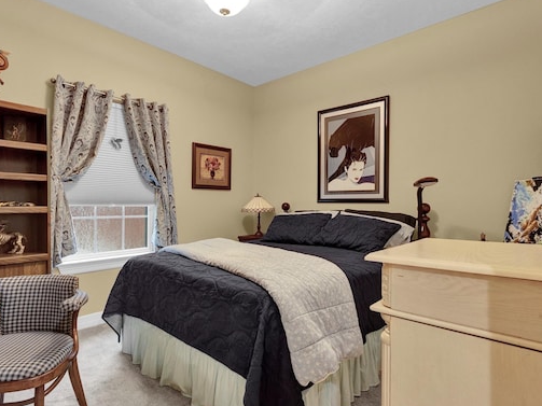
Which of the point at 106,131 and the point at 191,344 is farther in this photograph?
the point at 106,131

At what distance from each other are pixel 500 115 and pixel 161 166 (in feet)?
10.3

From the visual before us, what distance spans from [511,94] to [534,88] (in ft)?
0.47

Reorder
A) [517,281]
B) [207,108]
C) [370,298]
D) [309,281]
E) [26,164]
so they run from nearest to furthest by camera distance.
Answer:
1. [517,281]
2. [309,281]
3. [370,298]
4. [26,164]
5. [207,108]

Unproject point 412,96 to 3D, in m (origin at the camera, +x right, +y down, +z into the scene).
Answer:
(1.38, -1.06, 3.21)

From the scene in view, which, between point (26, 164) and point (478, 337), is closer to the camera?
point (478, 337)

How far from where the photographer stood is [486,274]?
2.49 ft

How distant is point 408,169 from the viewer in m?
3.24

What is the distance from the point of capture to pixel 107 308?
7.37 ft

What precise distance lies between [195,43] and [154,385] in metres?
3.13

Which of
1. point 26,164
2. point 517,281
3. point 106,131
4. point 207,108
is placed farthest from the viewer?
point 207,108

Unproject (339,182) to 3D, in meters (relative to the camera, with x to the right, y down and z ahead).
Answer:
(0.78, -0.24, 3.69)

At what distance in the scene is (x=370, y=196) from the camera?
11.4 feet

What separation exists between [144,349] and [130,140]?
2.01 m

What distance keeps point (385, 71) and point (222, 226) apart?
2604mm

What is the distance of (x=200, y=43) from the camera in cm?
326

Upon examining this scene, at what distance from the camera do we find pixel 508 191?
2730mm

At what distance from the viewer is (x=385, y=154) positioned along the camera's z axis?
3363mm

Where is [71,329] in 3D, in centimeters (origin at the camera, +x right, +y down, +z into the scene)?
(-106, 67, 160)

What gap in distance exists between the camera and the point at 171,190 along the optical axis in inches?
133

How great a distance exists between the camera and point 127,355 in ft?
7.67

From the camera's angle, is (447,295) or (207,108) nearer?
(447,295)

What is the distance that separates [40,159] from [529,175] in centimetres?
394
